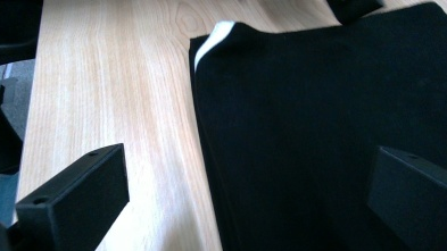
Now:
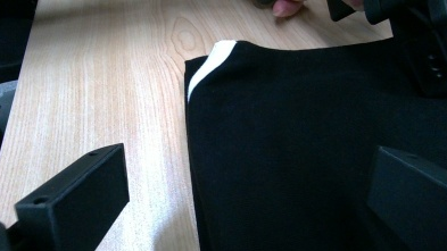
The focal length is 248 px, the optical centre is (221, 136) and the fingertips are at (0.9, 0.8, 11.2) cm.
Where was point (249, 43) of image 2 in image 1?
[245, 25]
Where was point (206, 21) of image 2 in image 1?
[206, 6]
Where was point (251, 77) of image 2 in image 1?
[246, 52]
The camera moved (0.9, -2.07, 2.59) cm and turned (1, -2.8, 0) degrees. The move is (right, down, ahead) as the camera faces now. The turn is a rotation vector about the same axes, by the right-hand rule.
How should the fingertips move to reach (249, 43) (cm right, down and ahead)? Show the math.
Match in image 1: (245, 25)
Lens distortion: small, but the shift is too small to rely on once the turn is undone
Depth ~ 16.2 cm
Right of the camera = (x - centre x) * depth / focal length = (249 - 221) * 16.2 / 248 = 1.8 cm
Down from the camera = (y - centre y) * depth / focal length = (43 - 136) * 16.2 / 248 = -6.1 cm
From the fingertips = (right, down, depth) - fingertips = (1.8, -6.1, 16.2) - (0.9, 0.8, 11.2) = (0.9, -6.9, 5.0) cm
Between the fingers? no
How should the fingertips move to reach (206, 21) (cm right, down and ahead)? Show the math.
Match in image 1: (206, 6)
Lens distortion: small
Corrected for the turn = (206, 6) rotated by (-1, 2.8, 0) degrees = (218, 12)
Disparity in x = 218 - 206 = 12 px
Pixels from centre = 218 - 221 = -3 px
Depth = (focal length * move right - pixels from centre * move ahead) / disparity = (248 * 0.9 - (-3) * 2.59) / 12 = (223.2 - (-7.77)) / 12 = 230.97 / 12 = 19.2 cm
Right of the camera ~ -1.2 cm
Down from the camera ~ -9.1 cm
From the fingertips = (right, down, depth) - fingertips = (-1.2, -9.1, 19.2) - (0.9, 0.8, 11.2) = (-2.1, -9.9, 8.0) cm
Between the fingers? no
